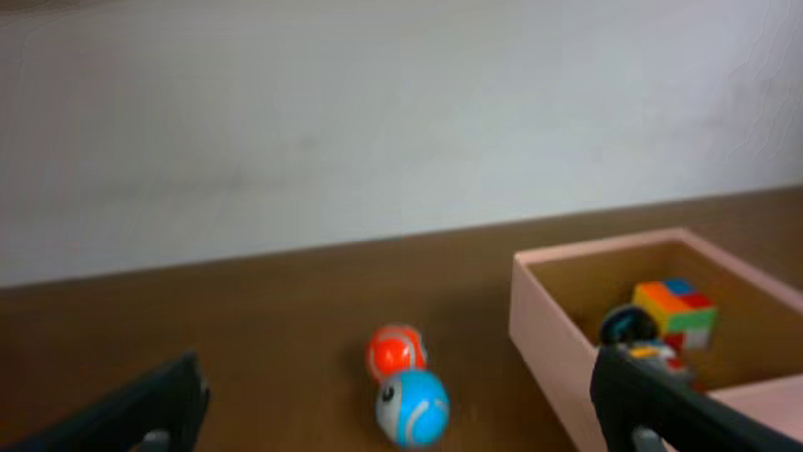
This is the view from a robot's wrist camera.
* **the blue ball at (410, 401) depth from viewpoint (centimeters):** 31
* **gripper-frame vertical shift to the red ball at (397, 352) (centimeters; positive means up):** -19
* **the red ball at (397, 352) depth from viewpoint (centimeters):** 36
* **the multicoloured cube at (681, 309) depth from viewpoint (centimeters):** 38
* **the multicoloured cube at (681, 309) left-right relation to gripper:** right
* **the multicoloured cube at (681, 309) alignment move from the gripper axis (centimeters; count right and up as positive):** (27, -17)
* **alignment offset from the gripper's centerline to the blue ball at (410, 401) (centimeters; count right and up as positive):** (1, -18)
